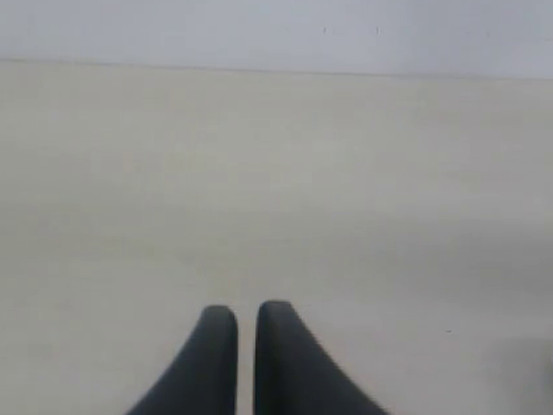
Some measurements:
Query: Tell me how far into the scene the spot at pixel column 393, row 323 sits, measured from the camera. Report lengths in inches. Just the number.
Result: 14.9
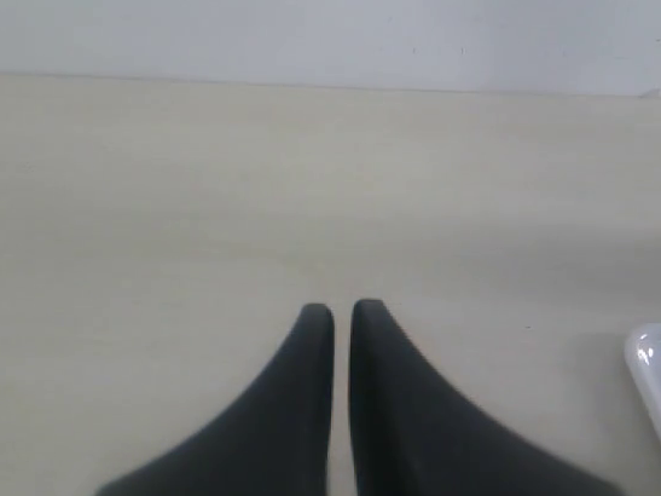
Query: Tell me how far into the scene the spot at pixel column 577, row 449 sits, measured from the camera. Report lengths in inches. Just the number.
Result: 12.0
